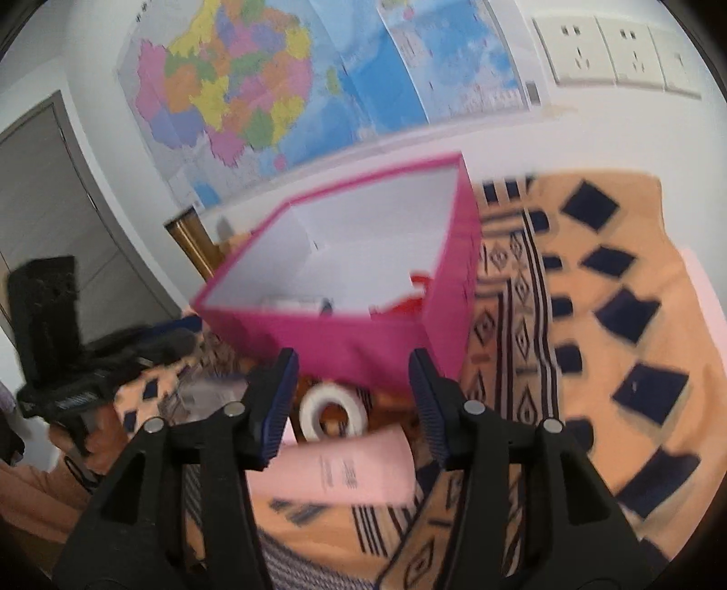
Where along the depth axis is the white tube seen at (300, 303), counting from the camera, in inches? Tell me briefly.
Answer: About 13.9 in.
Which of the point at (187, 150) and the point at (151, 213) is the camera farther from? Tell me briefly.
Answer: The point at (151, 213) is further.
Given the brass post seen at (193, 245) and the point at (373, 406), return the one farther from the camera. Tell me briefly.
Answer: The brass post seen at (193, 245) is the farther one.
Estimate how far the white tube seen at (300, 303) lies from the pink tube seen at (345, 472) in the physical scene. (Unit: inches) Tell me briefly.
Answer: Around 8.9 in, point to point.
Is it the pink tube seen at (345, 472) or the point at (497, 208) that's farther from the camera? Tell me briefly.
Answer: The point at (497, 208) sits farther back.
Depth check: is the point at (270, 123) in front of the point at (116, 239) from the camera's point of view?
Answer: Yes
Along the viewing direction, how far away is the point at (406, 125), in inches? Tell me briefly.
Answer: It's about 12.6 in away.
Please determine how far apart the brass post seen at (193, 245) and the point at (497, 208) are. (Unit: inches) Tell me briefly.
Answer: Looks like 23.3 in.
